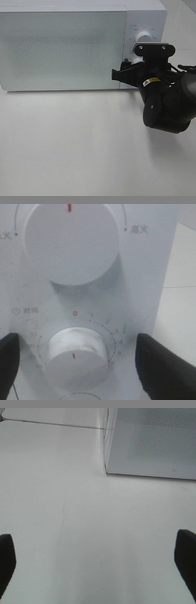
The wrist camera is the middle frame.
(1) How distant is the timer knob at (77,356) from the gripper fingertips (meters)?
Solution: Around 0.011 meters to the timer knob at (77,356).
